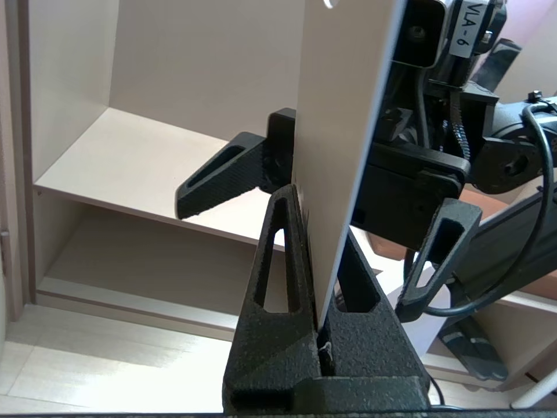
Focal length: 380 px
Q: Are the camera and pixel 212,329 separated by more than 300 cm?
A: No
Q: How far from the camera would you say pixel 447,355 is?
A: 130.5 cm
Q: Pixel 154,101 is how far from the camera?
A: 108.6 cm
Q: Can you tell how far pixel 500,340 is from the camera?
A: 133.4 cm
Q: Camera-wise, pixel 111,146 or pixel 194,281, which is closer?
A: Pixel 111,146
Q: How far back from the lens is pixel 22,352?
A: 87.5 cm
